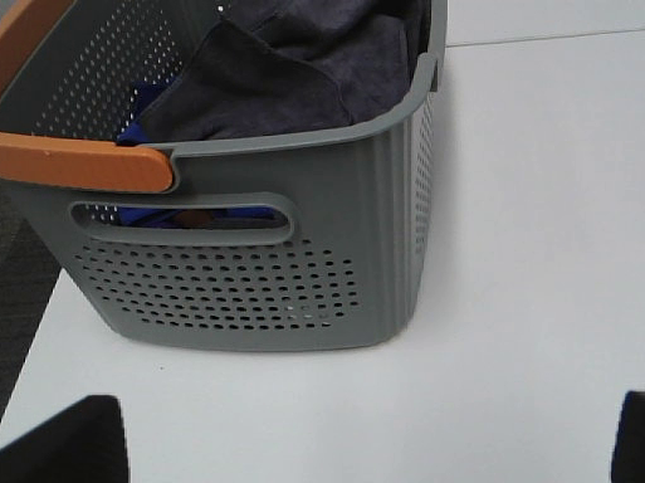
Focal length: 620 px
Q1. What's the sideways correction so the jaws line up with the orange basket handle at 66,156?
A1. 14.1 cm left, roughly.

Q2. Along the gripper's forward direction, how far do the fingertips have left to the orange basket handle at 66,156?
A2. 19.5 cm or so.

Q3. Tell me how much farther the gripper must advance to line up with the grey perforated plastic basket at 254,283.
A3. Around 24.4 cm forward.

